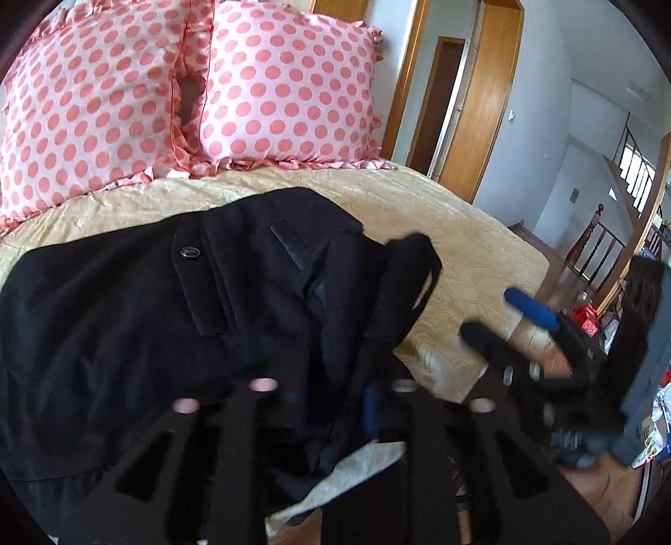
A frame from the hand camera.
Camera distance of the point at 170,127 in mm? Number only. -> 331
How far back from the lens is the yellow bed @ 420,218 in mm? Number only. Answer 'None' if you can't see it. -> 375
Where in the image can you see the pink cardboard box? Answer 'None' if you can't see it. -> None
